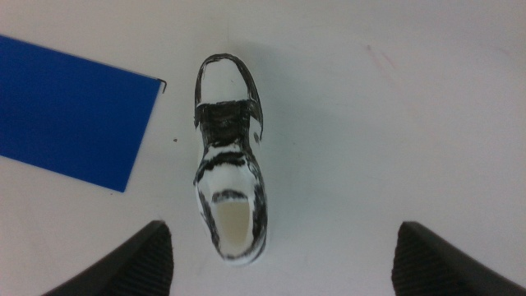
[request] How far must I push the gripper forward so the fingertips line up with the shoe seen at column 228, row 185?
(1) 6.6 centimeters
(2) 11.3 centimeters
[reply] 2
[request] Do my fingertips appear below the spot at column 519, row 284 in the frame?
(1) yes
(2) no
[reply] 2
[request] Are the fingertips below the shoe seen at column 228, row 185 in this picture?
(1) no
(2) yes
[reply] 2
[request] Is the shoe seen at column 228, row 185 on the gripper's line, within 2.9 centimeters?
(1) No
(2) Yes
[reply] 1
